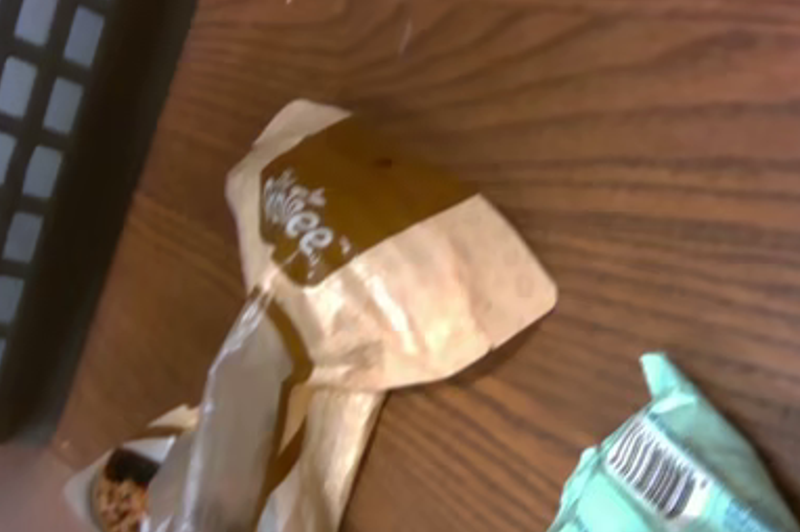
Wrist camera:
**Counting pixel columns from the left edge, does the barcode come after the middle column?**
yes

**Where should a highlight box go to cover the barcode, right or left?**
right

